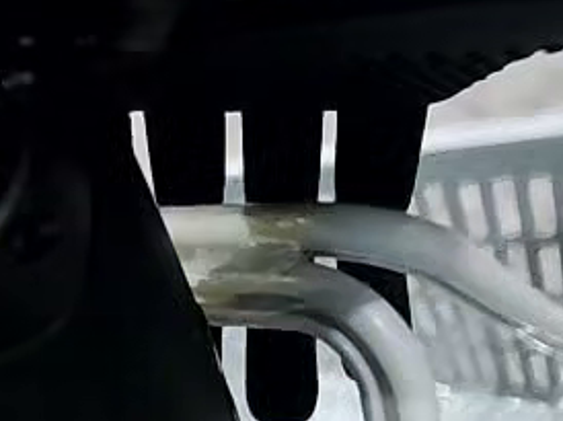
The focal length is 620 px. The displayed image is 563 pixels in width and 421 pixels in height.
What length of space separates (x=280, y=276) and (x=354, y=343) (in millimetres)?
17

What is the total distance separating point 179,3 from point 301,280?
0.188ft

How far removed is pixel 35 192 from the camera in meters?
0.060

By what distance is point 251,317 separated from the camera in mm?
103

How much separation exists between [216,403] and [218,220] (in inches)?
1.26

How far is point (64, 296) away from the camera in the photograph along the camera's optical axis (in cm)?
6.3

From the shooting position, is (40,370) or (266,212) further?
(266,212)

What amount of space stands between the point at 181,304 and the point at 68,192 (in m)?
0.023

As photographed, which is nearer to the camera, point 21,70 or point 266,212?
point 21,70

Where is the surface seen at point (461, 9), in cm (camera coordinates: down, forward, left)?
(-1.8, 6.2, -1.6)

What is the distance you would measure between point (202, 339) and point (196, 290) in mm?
19

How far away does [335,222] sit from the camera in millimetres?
106

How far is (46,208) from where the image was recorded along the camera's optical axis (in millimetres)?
60

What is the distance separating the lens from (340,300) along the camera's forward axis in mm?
102

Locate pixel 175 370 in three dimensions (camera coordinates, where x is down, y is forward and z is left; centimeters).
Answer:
(2.0, 7.6, 1.4)

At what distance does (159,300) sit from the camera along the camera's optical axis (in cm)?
7.2

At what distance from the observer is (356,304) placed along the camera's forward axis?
10.2 centimetres

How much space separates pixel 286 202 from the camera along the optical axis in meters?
0.110

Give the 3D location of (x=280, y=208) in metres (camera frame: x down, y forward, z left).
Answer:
(0.000, 0.106, 0.000)
